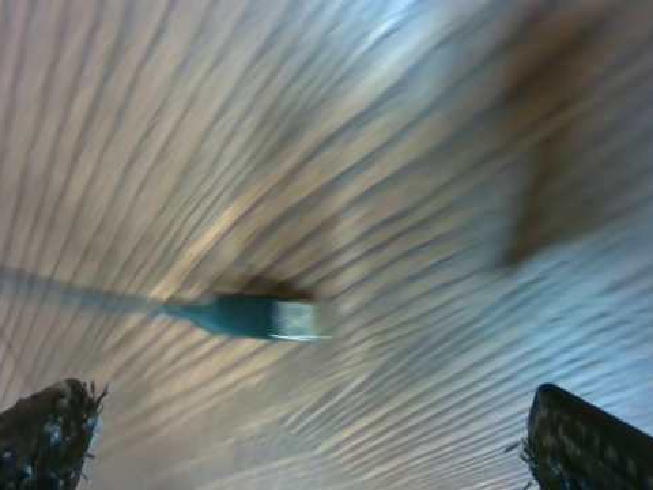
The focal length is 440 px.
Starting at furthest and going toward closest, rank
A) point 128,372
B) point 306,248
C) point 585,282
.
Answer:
1. point 128,372
2. point 306,248
3. point 585,282

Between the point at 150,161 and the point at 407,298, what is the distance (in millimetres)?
93

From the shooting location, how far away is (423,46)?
10.1 cm

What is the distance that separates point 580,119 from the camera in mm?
97

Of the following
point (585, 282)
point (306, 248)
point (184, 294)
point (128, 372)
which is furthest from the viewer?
point (128, 372)

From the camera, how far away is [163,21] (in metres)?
0.119

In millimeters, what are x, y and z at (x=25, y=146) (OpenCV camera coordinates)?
(-112, -37, 160)

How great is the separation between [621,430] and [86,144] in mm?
165

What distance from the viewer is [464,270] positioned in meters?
0.122

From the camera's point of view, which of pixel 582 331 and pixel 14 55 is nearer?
pixel 582 331

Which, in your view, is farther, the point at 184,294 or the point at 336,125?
the point at 184,294

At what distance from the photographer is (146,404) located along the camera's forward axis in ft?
0.694

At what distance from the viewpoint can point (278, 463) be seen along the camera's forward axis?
19.5 centimetres

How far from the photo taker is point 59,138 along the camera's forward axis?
0.152 meters

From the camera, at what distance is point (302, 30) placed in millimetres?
108

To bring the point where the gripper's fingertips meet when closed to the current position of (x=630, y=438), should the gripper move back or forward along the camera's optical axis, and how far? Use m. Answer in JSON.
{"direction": "back", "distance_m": 0.025}

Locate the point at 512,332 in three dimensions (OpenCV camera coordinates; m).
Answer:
(0.053, 0.025, 0.126)

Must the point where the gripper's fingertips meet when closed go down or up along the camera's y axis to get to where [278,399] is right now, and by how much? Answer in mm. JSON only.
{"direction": "down", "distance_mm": 27}

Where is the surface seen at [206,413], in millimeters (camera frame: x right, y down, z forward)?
(-54, 76, 197)

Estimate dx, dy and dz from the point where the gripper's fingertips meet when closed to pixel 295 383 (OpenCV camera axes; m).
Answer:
(-0.009, 0.018, 0.072)

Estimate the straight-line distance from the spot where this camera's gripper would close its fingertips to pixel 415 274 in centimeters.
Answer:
5.0

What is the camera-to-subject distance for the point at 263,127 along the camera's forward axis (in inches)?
4.86

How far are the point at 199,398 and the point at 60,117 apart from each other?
12.5 cm

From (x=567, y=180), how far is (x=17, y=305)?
0.238 metres

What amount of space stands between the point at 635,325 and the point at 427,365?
57 mm

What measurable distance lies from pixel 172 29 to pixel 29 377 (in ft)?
0.722

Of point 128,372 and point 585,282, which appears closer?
point 585,282
